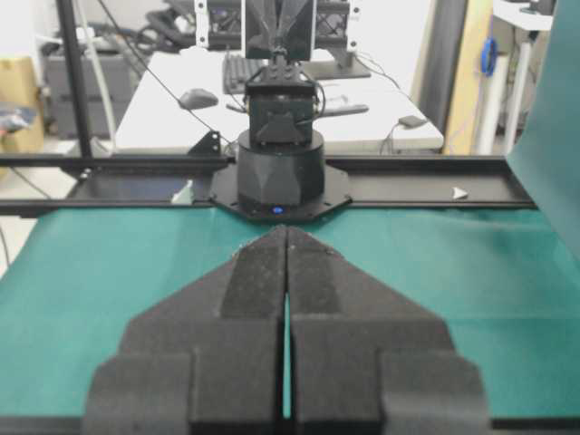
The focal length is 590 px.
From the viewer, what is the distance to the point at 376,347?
8.6 cm

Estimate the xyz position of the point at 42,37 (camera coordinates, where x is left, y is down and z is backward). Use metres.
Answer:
(1.296, -1.001, -3.120)

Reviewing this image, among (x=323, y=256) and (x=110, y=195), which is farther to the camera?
(x=110, y=195)

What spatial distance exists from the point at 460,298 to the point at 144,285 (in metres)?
0.348

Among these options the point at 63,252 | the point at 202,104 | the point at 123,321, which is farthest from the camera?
the point at 202,104

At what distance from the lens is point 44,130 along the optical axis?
125.37 inches

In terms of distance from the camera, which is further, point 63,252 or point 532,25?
point 532,25

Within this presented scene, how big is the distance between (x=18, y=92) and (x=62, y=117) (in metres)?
0.235

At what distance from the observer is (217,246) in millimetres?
727

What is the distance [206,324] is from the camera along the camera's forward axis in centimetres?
9.3

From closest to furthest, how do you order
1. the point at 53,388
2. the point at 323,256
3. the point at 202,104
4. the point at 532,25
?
the point at 323,256, the point at 53,388, the point at 202,104, the point at 532,25

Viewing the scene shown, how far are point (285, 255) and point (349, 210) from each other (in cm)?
68.9

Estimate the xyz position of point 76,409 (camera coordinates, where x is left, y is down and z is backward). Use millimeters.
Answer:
(176, 154, -495)

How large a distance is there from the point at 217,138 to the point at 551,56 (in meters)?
0.509

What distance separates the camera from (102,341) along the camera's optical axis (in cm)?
57.2

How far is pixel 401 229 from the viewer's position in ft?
2.538

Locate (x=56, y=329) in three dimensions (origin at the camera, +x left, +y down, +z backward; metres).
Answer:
(0.229, 0.103, -0.586)

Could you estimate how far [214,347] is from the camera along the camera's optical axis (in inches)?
3.38

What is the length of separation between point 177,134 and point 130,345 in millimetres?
1030

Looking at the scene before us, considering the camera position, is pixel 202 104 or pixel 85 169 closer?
pixel 85 169

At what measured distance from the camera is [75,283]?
65.6 cm

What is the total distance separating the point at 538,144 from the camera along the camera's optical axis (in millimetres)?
707

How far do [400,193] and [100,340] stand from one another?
0.483 meters
